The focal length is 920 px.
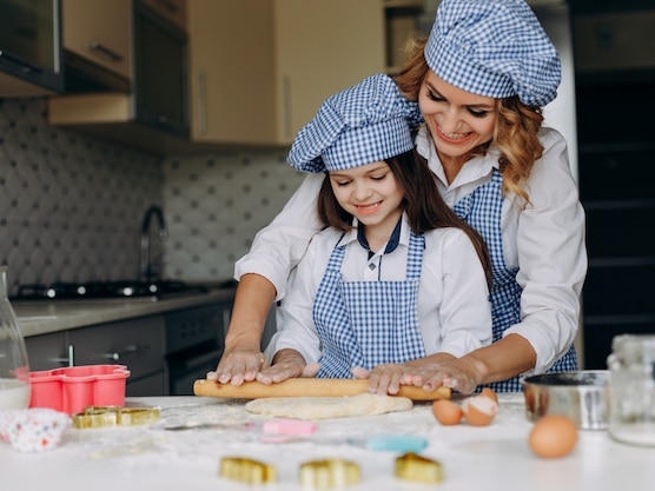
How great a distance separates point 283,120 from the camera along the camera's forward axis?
3.91 meters

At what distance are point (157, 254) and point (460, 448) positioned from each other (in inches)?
128

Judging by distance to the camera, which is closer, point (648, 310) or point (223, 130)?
point (223, 130)

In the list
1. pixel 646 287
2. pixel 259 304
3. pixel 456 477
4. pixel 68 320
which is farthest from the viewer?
pixel 646 287

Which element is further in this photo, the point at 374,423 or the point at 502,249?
the point at 502,249

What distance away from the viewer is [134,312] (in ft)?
8.16

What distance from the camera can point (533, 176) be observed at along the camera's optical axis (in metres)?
1.71

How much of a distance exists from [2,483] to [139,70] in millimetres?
2456

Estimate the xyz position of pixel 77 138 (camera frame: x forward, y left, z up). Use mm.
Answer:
(3420, 935, 400)

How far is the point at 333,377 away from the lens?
1.68 m

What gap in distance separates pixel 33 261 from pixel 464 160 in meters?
1.78

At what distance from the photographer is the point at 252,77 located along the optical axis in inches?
152

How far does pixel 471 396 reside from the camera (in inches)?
54.1

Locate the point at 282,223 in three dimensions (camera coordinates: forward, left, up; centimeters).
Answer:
(186, 9, 5)

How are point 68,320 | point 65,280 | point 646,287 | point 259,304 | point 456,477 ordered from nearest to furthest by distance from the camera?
point 456,477 → point 259,304 → point 68,320 → point 65,280 → point 646,287

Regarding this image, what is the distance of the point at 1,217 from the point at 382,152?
65.0 inches

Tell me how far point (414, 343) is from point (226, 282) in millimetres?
2163

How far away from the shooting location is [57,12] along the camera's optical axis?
2541 millimetres

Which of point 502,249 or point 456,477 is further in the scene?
point 502,249

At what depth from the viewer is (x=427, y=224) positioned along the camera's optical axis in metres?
1.72

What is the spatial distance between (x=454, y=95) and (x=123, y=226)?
97.2 inches

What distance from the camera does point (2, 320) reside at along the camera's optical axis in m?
1.13

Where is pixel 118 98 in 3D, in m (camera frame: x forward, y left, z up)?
(3.13, 0.71, 0.50)
